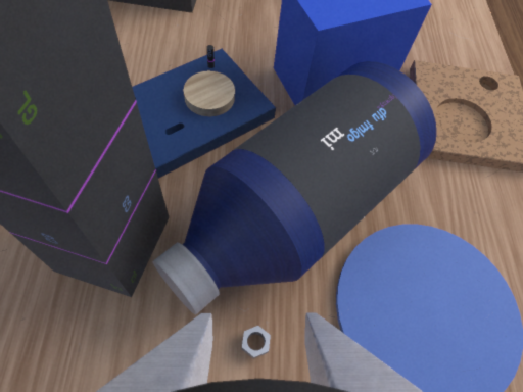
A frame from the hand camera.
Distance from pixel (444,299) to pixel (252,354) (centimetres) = 10.5
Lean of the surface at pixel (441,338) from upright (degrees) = 90
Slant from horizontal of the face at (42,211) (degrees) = 90
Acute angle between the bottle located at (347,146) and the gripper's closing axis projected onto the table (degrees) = 43
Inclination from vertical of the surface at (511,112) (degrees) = 90
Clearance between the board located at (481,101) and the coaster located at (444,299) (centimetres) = 5.1
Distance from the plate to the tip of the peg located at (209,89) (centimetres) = 0.7
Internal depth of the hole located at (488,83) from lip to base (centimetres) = 0.7
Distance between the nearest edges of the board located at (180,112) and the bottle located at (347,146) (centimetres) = 2.8
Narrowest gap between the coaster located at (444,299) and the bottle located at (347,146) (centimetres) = 1.5
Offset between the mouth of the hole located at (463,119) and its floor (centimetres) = 0.4
